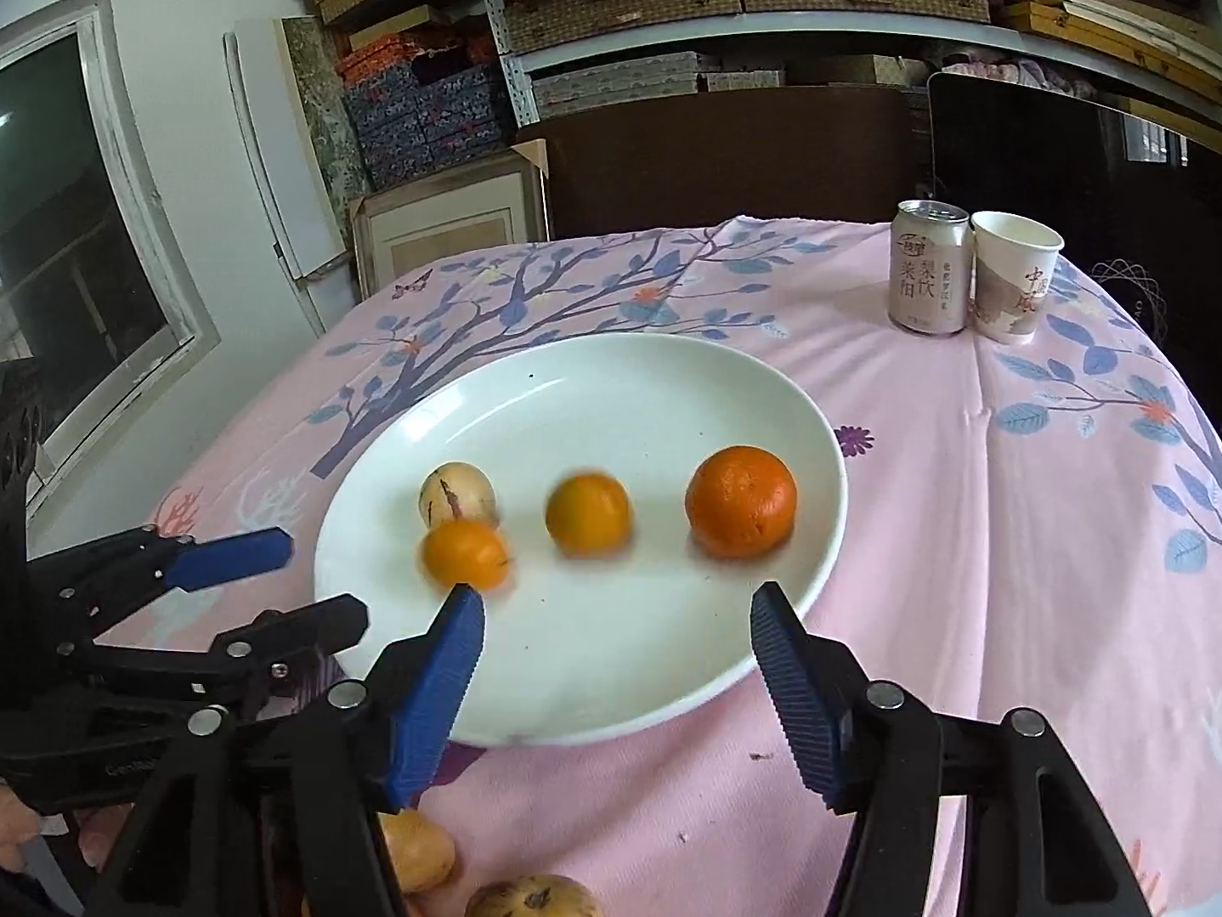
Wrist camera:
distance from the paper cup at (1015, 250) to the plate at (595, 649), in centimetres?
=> 34.9 centimetres
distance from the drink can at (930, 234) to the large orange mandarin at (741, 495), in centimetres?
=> 24.6 centimetres
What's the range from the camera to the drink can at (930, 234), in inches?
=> 11.2 inches
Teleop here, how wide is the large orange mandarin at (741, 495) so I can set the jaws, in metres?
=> 0.046 metres
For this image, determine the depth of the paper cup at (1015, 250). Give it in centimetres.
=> 25.2 centimetres
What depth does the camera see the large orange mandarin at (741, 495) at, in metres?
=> 0.202 metres
